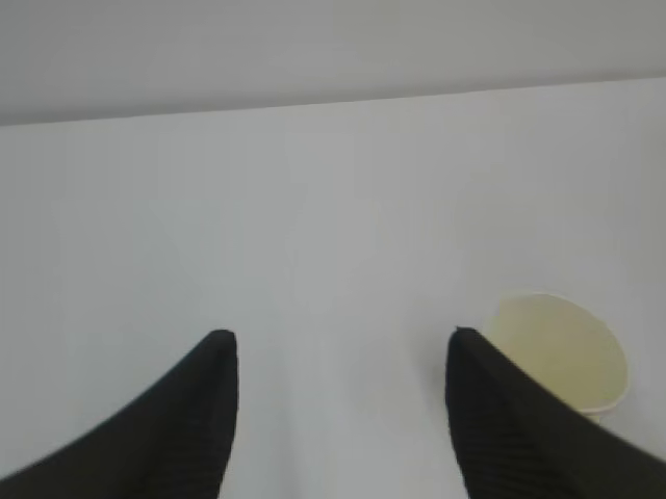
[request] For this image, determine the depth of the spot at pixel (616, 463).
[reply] approx. 2.7in
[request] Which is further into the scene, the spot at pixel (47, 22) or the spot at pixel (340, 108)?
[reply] the spot at pixel (340, 108)
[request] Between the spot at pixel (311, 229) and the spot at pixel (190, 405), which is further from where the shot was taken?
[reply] the spot at pixel (311, 229)
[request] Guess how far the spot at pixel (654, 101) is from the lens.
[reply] approx. 24.0in
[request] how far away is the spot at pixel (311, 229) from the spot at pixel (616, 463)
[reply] approx. 14.8in
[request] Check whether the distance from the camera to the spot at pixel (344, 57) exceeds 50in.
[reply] no
